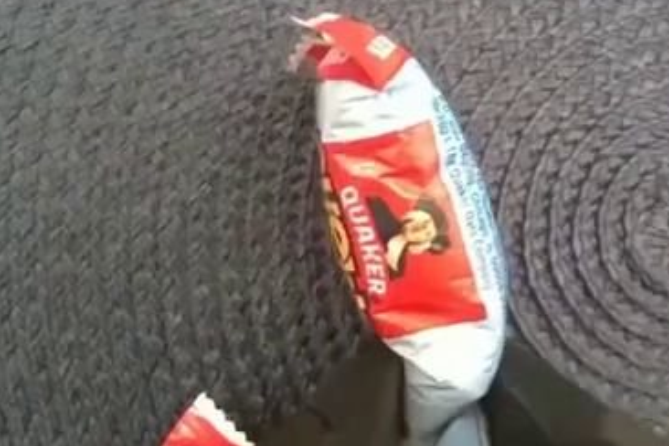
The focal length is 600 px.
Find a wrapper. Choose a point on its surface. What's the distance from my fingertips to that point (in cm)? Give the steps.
Where the fingertips would meet: pixel (433, 353), depth ≈ 10.9 cm
Wrapper: pixel (408, 205), depth ≈ 8.5 cm
Forward = object depth - fingertip depth = 8.5 - 10.9 = -2.4 cm
Right of the fingertips ≈ -0.6 cm
Down from the fingertips ≈ -2.5 cm
Distance = sqrt(forward^2 + right^2 + down^2) = sqrt((-2.4)^2 + (-0.6)^2 + (-2.5)^2) = 3.5 cm
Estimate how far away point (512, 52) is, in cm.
11.2
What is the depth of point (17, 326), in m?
0.11
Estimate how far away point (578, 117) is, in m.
0.11
